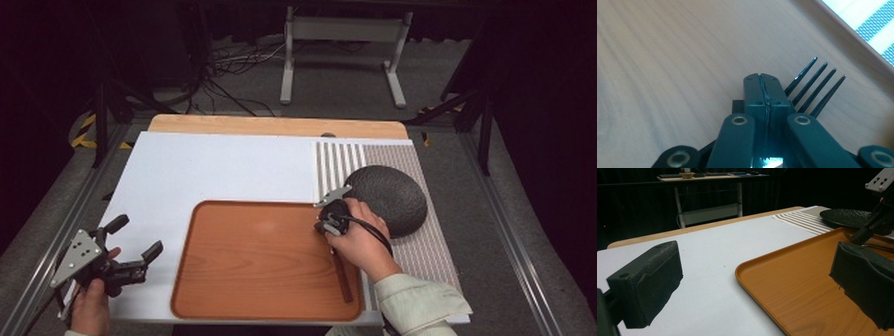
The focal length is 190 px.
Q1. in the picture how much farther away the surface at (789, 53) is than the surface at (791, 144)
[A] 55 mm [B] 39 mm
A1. [A]

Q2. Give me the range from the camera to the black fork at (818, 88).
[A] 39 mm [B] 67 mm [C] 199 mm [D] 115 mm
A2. [D]

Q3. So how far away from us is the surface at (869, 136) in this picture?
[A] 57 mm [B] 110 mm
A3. [B]

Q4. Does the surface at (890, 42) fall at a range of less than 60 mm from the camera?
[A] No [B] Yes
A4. [A]

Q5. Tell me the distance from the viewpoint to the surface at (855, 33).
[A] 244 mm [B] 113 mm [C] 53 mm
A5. [B]

